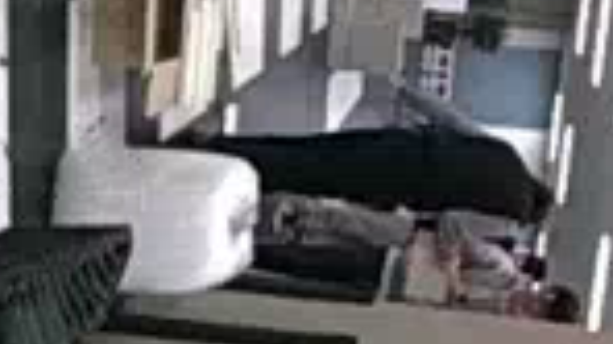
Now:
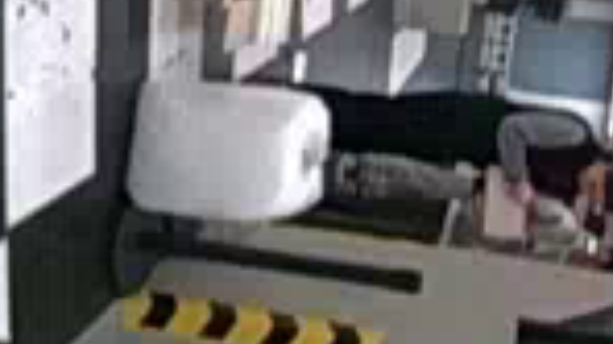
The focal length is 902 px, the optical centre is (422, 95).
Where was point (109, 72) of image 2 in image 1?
[24, 148]
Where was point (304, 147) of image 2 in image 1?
[231, 214]
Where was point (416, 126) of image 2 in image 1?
[349, 179]
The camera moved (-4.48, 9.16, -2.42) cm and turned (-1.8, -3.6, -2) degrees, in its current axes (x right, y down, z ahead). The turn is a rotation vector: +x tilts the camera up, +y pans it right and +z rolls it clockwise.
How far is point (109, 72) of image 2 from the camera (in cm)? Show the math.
In image 1: (24, 148)
Lens distortion: small
Without the rotation = (24, 148) rotated by (1.8, 3.6, 2) degrees = (89, 106)
Disparity in y = 106 - 72 = 34 px
Pixels from centre = 106 - 95 = 11 px
Depth = (focal length * move down - pixels from centre * move ahead) / disparity = (902 * 9.16 - 11 * (-2.42)) / 34 = (8262.32 - (-26.62)) / 34 = 8288.94 / 34 = 243.8 cm
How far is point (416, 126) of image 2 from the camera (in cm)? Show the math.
In image 1: (349, 179)
Lens distortion: small
Without the rotation = (349, 179) rotated by (1.8, 3.6, 2) degrees = (404, 149)
Disparity in y = 149 - 126 = 23 px
Pixels from centre = 149 - 95 = 54 px
Depth = (focal length * move down - pixels from centre * move ahead) / disparity = (902 * 9.16 - 54 * (-2.42)) / 23 = (8262.32 - (-130.68)) / 23 = 8393 / 23 = 364.9 cm
